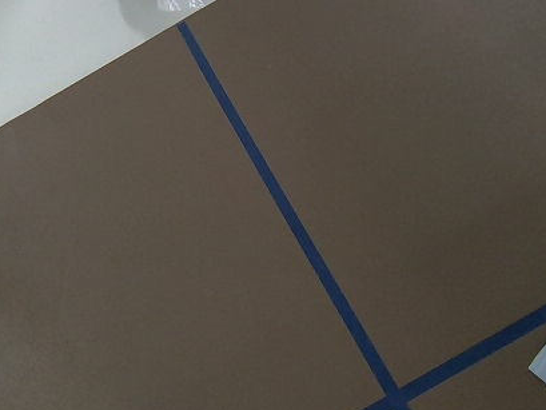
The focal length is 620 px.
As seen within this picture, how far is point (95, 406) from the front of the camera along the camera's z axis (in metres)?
0.486

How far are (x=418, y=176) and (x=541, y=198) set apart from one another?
0.293ft

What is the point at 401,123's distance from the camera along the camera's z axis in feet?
1.688

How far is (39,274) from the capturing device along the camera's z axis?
539 mm

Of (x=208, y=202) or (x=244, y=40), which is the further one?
(x=244, y=40)

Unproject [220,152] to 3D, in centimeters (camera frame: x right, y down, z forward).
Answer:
(-4.6, -4.6, 54.3)

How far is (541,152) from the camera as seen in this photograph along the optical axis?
0.479 metres

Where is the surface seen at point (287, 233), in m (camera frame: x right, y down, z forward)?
(0.012, 0.022, 0.502)

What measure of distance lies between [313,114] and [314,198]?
0.079m

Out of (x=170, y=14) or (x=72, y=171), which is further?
(x=170, y=14)

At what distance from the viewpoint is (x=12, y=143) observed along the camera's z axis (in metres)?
0.601

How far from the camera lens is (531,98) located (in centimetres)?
49.7

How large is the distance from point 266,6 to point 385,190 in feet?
0.740

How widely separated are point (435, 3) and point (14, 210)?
42.8cm

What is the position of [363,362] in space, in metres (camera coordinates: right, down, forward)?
(0.064, 0.112, 0.454)

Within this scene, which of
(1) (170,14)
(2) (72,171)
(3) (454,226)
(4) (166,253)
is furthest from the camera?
(1) (170,14)

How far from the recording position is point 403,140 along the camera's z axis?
1.669 feet

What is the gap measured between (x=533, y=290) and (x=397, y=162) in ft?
0.450

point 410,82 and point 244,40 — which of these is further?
point 244,40

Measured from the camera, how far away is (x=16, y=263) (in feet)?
1.799

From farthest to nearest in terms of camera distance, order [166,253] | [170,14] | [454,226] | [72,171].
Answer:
1. [170,14]
2. [72,171]
3. [166,253]
4. [454,226]

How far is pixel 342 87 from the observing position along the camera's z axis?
539 mm

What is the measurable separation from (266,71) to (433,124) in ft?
0.519
